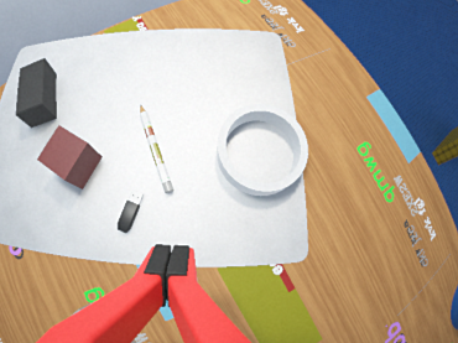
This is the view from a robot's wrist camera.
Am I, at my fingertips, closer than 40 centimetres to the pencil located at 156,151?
yes

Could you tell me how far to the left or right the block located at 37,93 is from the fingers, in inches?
6.9 inches left

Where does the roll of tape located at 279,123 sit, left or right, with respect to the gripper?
right

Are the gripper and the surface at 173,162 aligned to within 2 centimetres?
no

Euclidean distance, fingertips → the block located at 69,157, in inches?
about 6.4 inches

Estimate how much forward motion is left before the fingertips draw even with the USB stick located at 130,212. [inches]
about 5.0 inches

